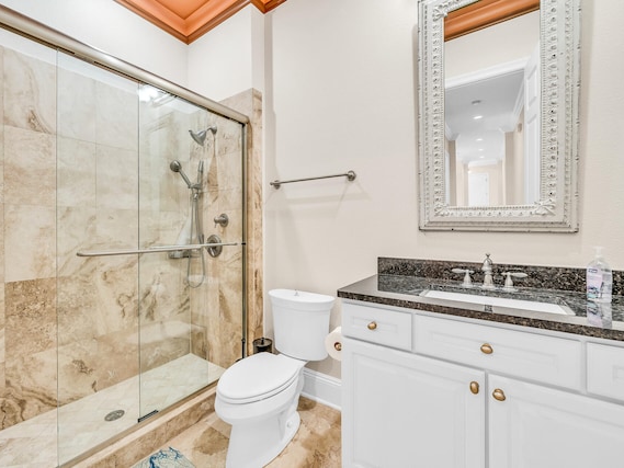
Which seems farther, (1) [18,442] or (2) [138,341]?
(2) [138,341]

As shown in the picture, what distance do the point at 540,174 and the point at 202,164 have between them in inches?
73.0

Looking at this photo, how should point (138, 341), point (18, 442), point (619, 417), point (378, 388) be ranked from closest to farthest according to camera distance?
point (619, 417), point (378, 388), point (18, 442), point (138, 341)

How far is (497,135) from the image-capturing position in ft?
4.76

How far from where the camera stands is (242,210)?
2121mm

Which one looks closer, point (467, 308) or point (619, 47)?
point (467, 308)

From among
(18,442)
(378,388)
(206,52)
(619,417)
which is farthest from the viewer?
(206,52)

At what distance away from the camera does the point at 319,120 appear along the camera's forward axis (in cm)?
191

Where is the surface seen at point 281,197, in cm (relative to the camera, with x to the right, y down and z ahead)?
(-21, -24, 208)

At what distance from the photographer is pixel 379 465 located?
1.18 metres

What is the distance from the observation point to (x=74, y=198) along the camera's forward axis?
1.69 m

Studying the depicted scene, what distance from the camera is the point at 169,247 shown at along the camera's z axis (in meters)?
1.89

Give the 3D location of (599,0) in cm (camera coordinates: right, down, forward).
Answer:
(111, -90, 123)

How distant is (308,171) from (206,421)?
1.58 metres

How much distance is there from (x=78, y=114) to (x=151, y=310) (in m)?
1.24

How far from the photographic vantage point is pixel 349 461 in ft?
4.10

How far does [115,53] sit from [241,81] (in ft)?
2.86

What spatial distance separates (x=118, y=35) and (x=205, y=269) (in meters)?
1.70

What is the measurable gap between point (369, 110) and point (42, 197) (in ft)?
6.16

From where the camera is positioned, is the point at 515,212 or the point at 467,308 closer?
the point at 467,308

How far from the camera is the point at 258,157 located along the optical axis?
209 centimetres

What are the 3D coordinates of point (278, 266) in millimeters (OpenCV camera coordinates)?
(-237, 226, 2122)

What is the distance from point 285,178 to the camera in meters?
2.06
